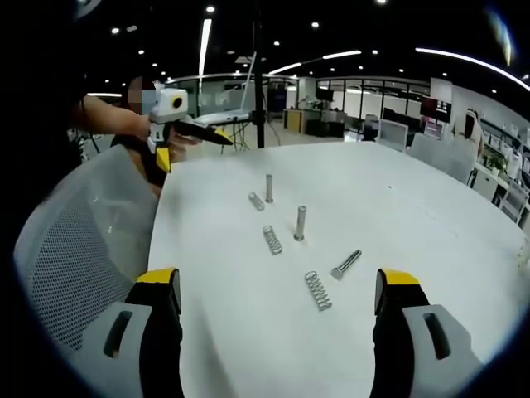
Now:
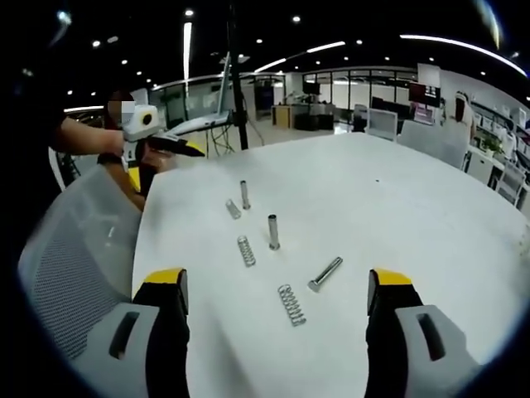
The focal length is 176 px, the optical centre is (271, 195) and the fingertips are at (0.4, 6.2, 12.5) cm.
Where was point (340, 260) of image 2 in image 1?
[359, 252]
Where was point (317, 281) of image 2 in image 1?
[341, 269]
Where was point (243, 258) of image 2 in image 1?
[269, 246]
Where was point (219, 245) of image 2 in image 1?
[244, 234]
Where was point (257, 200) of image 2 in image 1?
[278, 195]
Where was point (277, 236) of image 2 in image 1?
[302, 227]
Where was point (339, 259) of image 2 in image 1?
[359, 252]
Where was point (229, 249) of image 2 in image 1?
[254, 239]
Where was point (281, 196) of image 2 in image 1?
[301, 192]
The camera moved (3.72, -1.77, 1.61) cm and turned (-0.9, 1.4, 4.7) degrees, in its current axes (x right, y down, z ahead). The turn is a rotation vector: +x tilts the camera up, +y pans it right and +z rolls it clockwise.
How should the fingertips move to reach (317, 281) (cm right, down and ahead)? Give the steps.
Same point in image 1: (341, 269)
Lens distortion: too large to triangulate
Estimated depth ≈ 19.5 cm
Right of the camera ≈ 5.7 cm
Down from the camera ≈ 10.7 cm
From the fingertips = (right, down, depth) - fingertips = (5.7, 10.7, 19.5) - (0.4, 6.2, 12.5) = (5.3, 4.5, 7.0) cm
If I closed now, would that point be between the fingertips? no
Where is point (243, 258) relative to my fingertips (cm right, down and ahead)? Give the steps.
Same point in image 1: (269, 246)
Lens distortion: too large to triangulate
Estimated depth ≈ 24.2 cm
Right of the camera ≈ -4.2 cm
Down from the camera ≈ 9.1 cm
From the fingertips = (right, down, depth) - fingertips = (-4.2, 9.1, 24.2) - (0.4, 6.2, 12.5) = (-4.6, 2.9, 11.7) cm
If I closed now, would that point be between the fingertips? no
